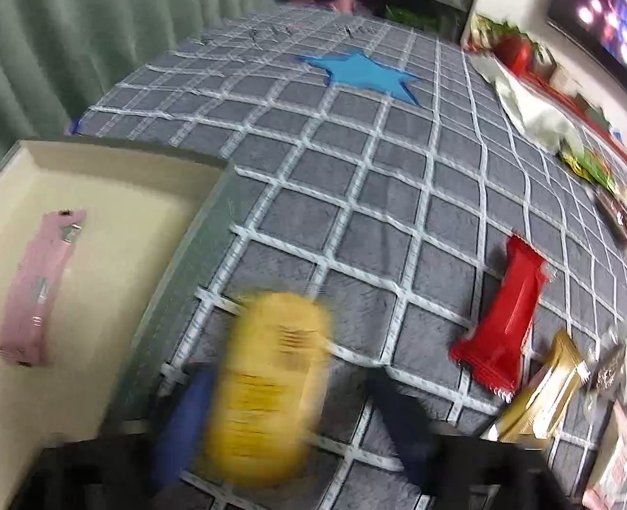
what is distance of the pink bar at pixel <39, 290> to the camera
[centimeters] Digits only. 11.2
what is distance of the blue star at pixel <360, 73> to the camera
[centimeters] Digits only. 24.7
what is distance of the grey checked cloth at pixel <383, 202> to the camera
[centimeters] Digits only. 16.3
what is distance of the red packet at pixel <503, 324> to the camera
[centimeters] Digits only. 11.6
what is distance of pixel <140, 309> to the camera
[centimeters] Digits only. 11.8
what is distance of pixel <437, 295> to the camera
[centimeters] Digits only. 13.8
